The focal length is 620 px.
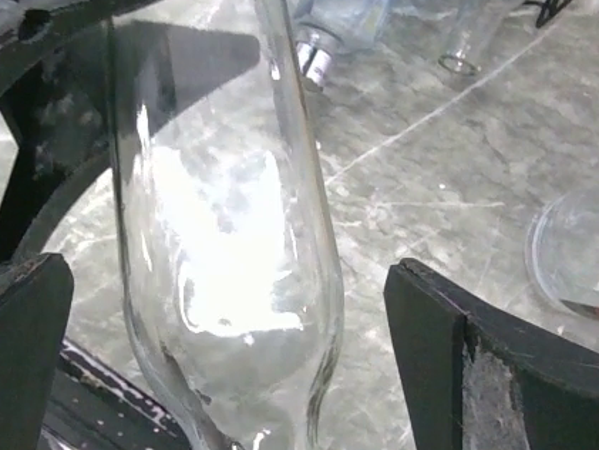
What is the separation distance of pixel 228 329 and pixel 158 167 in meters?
0.05

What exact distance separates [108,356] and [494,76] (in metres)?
0.35

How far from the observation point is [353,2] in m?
0.40

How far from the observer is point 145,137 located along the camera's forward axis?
0.516ft

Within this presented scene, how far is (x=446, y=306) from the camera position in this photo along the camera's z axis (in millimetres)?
107

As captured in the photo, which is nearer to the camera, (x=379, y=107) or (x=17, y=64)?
(x=17, y=64)

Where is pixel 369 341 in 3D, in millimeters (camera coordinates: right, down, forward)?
(50, 84, 462)

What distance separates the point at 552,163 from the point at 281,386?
370 mm

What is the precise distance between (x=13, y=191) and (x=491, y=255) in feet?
1.17

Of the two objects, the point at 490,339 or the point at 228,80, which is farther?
the point at 228,80

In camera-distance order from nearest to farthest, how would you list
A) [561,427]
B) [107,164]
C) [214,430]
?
[561,427] → [214,430] → [107,164]

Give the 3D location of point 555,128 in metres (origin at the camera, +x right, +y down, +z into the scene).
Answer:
(0.189, -0.072, 0.471)

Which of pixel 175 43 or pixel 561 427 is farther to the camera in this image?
pixel 175 43

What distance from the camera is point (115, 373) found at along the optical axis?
453 millimetres

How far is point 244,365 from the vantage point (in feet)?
0.54

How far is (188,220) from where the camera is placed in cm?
15.9

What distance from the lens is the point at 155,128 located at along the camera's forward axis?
0.16m

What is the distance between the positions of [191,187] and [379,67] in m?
0.34

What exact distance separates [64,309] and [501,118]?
0.40 m

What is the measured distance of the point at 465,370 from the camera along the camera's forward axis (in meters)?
0.10

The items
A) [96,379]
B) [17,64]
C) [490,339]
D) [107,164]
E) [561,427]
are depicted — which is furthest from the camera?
[96,379]

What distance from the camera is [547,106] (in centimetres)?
47.1

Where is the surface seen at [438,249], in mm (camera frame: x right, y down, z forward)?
(101, 18, 465)
